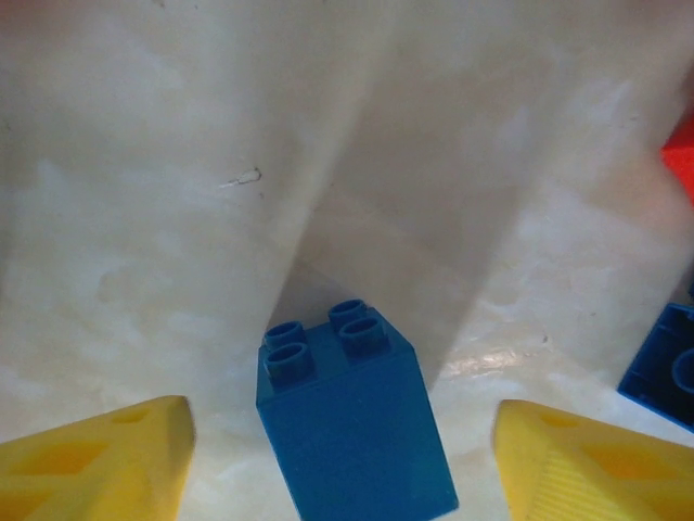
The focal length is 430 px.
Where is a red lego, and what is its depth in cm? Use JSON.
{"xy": [678, 151], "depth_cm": 11.2}
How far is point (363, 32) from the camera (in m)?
0.101
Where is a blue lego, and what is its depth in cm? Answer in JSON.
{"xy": [343, 406], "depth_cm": 8.0}
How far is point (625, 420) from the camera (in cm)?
13.1
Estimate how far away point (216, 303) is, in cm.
10.5
